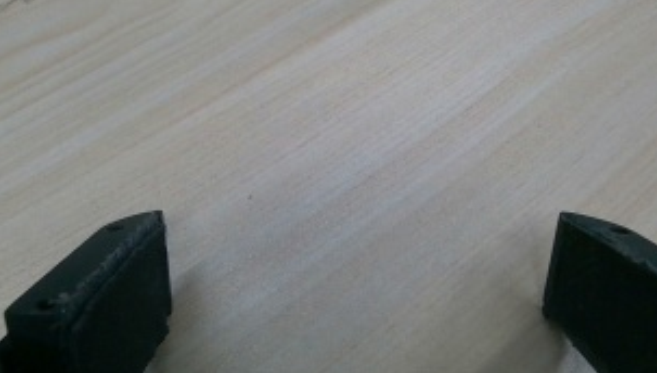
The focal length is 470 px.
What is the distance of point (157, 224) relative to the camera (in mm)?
86

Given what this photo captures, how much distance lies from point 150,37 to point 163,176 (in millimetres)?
51

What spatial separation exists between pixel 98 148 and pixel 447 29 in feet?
0.355

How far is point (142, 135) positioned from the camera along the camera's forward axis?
12.7 cm

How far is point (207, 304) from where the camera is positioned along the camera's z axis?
0.104 metres

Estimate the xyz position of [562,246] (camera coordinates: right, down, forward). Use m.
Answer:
(0.043, 0.011, 0.086)

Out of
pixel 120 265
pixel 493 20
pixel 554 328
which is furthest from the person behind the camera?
pixel 493 20

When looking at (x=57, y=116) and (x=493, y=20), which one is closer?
(x=57, y=116)

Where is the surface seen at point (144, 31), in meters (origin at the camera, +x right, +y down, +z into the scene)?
(-0.057, -0.048, 0.146)

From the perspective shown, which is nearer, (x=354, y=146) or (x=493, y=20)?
(x=354, y=146)

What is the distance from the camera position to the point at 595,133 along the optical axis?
130 millimetres

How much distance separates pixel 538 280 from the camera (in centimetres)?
10.8

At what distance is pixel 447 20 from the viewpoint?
0.494 ft

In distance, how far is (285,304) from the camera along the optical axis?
10.4 centimetres

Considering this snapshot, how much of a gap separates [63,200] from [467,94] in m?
0.112

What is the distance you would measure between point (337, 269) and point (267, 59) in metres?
0.068

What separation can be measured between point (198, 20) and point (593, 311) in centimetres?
13.2

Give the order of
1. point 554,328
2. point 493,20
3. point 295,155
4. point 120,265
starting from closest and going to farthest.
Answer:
point 120,265
point 554,328
point 295,155
point 493,20

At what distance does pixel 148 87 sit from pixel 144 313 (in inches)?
3.07

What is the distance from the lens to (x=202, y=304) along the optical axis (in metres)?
0.104

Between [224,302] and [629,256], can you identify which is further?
[224,302]

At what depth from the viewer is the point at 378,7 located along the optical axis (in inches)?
6.03

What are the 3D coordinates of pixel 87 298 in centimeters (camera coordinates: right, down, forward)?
(-3.3, 1.5, 6.3)
